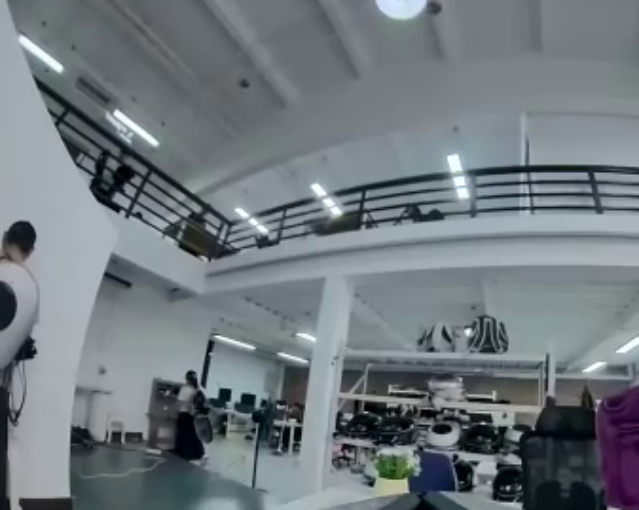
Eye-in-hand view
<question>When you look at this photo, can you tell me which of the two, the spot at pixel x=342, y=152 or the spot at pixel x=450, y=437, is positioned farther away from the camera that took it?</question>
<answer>spot at pixel x=342, y=152</answer>
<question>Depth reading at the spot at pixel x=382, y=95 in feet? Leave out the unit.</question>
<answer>15.6</answer>
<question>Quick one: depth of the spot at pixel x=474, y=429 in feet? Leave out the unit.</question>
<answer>5.9</answer>
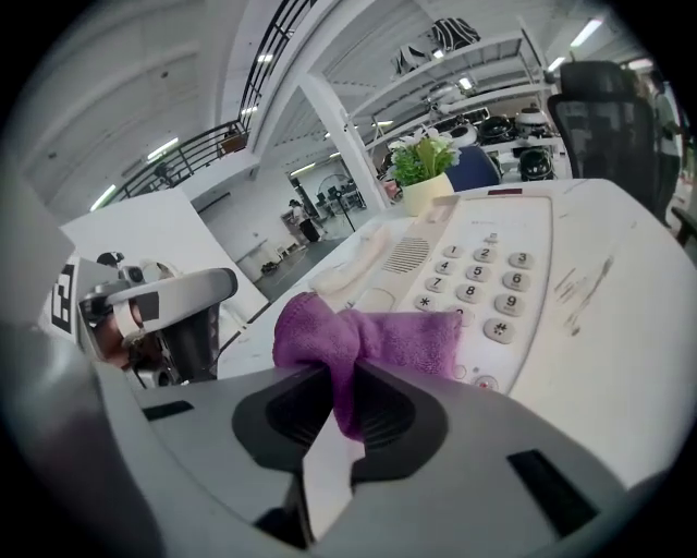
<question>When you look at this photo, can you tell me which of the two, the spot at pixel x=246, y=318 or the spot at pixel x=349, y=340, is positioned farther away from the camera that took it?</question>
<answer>spot at pixel x=246, y=318</answer>
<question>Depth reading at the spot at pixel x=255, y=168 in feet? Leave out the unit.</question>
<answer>11.8</answer>
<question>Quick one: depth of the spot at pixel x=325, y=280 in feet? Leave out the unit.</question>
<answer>0.8</answer>
